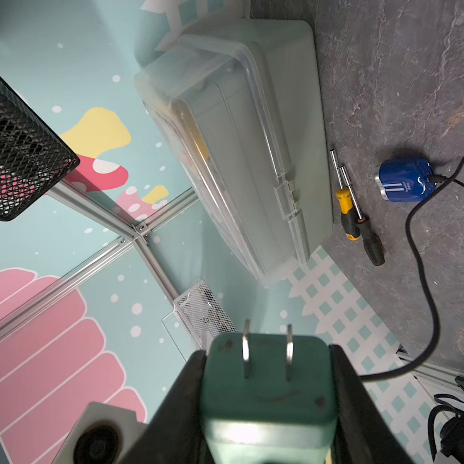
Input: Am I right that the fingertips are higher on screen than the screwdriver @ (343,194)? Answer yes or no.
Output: No.
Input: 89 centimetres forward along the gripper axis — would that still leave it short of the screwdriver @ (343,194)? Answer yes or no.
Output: No.
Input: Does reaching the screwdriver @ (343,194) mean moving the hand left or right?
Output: Right.
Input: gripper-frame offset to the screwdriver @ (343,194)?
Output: Right 14.0 centimetres, down 7.5 centimetres, forward 38.1 centimetres.
